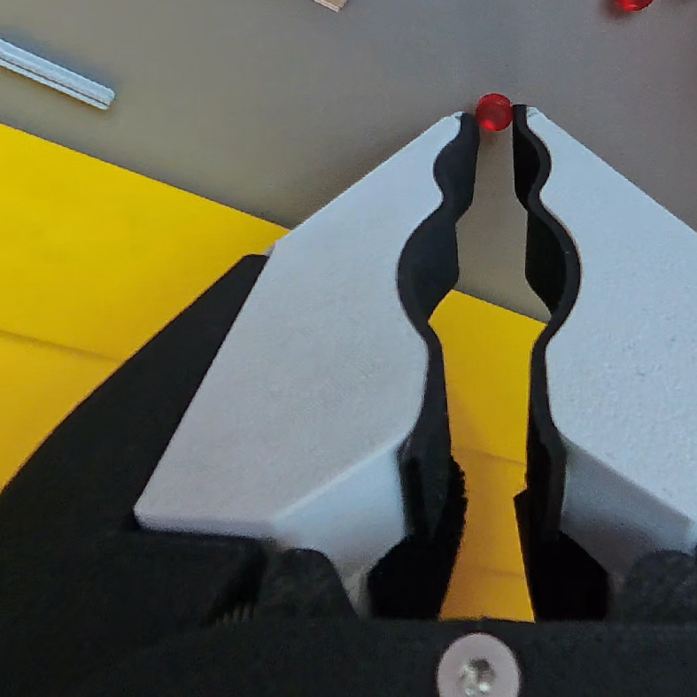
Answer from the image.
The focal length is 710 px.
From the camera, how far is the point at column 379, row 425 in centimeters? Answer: 7.7
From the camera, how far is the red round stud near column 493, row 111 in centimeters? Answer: 13.9
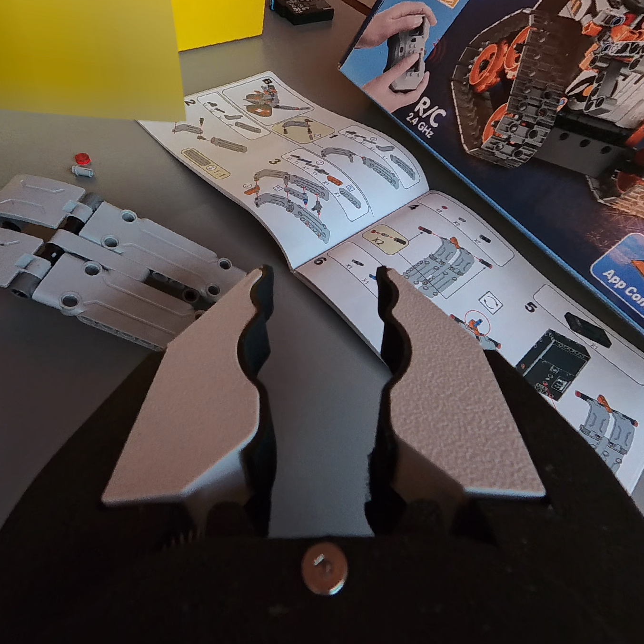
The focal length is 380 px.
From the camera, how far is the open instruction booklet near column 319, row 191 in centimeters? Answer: 22.3
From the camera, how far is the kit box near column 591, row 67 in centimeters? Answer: 18.1
